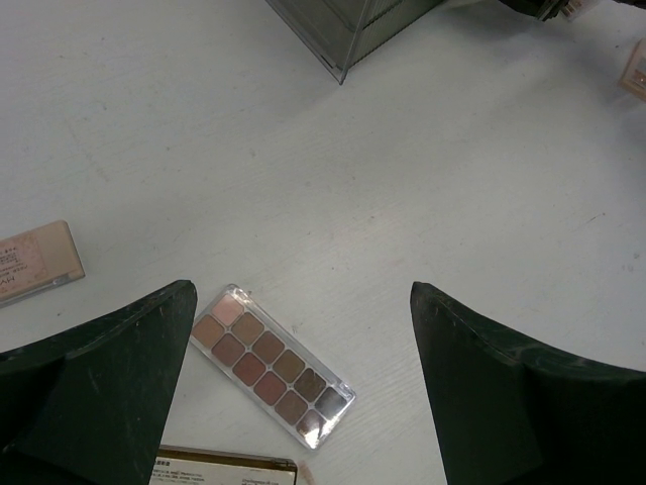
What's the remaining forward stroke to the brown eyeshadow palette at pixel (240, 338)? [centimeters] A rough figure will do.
5 cm
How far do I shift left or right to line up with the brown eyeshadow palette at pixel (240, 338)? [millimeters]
51 mm left
